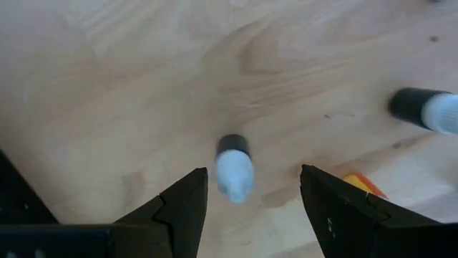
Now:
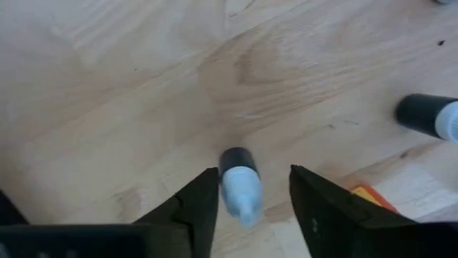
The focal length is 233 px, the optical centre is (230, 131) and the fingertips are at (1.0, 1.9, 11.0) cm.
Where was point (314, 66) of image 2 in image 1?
[312, 59]
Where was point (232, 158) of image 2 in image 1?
[228, 144]
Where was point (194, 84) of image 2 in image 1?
[197, 74]
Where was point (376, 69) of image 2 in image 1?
[371, 63]
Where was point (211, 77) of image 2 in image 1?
[214, 68]
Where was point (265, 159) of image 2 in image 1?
[262, 147]
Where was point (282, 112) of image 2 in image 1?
[280, 102]
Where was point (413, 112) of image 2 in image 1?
[405, 105]
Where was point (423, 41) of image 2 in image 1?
[417, 38]
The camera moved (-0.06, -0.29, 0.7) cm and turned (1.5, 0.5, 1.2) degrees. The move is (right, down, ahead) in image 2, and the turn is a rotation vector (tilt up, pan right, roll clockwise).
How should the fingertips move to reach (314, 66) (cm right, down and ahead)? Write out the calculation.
Match in image 1: (312, 59)
Lens distortion: small
With the camera's turn undone = (312, 59) rotated by (-1.5, -0.5, -1.2) degrees = (308, 64)
Disparity in x = 308 − 314 = -6 px, too small to triangulate
Depth by eye ≈ 11.2 cm
Right of the camera = (x − centre x) × depth / focal length = (314 − 230) × 11.2 / 233 = 4.0 cm
Down from the camera = (y − centre y) × depth / focal length = (66 − 131) × 11.2 / 233 = -3.1 cm
From the fingertips = (right, down, depth) − fingertips = (4.0, -3.1, 11.2) − (1.0, 1.9, 11.0) = (3.0, -5.0, 0.2) cm
Between the fingers? no
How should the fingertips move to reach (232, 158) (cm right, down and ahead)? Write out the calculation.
Match in image 1: (228, 144)
Lens distortion: small
With the camera's turn undone = (228, 144) rotated by (-1.5, -0.5, -1.2) degrees = (226, 150)
Disparity in y = 150 − 158 = -8 px, too small to triangulate
Depth by eye ≈ 11.1 cm
Right of the camera = (x − centre x) × depth / focal length = (232 − 230) × 11.1 / 233 = 0.1 cm
Down from the camera = (y − centre y) × depth / focal length = (158 − 131) × 11.1 / 233 = 1.3 cm
From the fingertips = (right, down, depth) − fingertips = (0.1, 1.3, 11.1) − (1.0, 1.9, 11.0) = (-0.9, -0.6, 0.1) cm
Between the fingers? yes
